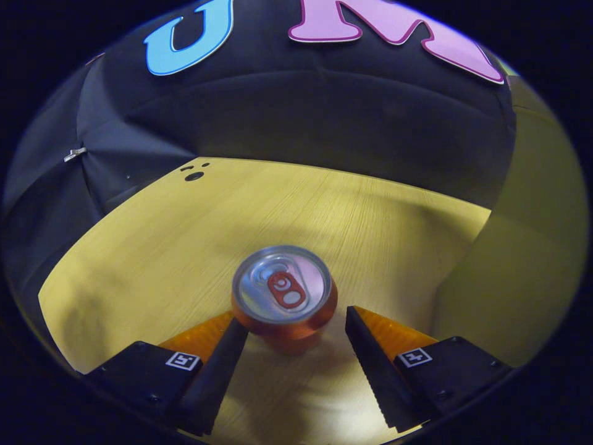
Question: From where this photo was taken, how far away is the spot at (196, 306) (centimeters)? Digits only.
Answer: 18.9

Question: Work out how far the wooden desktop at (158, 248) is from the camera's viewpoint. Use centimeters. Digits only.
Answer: 27.1

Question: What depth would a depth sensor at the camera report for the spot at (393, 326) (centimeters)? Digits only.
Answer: 10.1

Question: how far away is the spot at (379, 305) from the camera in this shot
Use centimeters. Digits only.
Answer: 18.4

